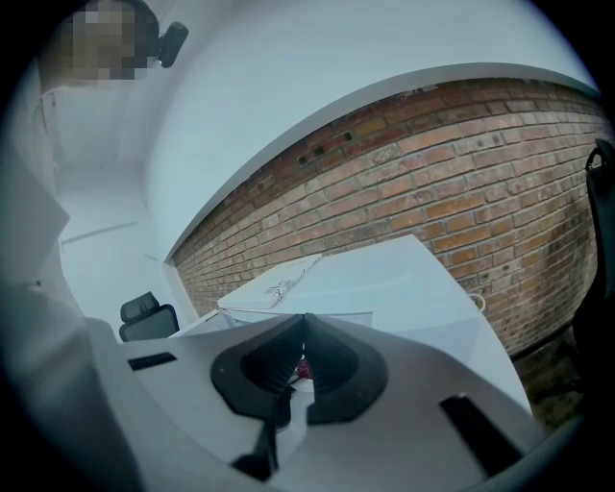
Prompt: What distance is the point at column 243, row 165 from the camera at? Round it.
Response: The point at column 243, row 165 sits about 0.51 m away.

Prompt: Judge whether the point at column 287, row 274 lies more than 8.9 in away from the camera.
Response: Yes.

